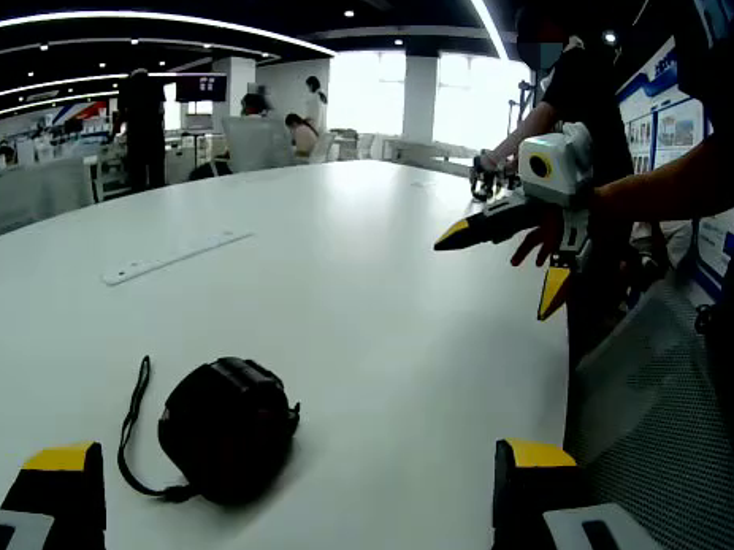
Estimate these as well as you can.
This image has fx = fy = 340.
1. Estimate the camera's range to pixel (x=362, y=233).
approx. 0.679 m
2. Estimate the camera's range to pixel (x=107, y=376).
approx. 0.237 m
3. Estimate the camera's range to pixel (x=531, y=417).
approx. 0.274 m
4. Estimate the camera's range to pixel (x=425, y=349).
approx. 0.357 m
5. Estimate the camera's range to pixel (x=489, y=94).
approx. 4.656 m
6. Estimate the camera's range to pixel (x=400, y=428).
approx. 0.254 m
